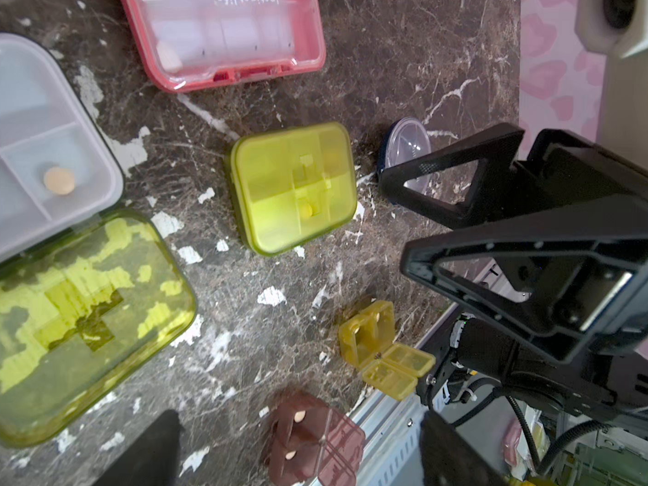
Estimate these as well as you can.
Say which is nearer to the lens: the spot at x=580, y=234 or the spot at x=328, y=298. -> The spot at x=580, y=234
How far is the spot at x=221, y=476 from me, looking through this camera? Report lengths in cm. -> Approx. 20.6 cm
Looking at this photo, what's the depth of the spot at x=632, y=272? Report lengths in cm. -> Approx. 11.4 cm
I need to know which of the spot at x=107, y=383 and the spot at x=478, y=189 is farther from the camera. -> The spot at x=478, y=189
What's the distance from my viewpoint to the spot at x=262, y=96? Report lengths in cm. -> Approx. 19.9 cm
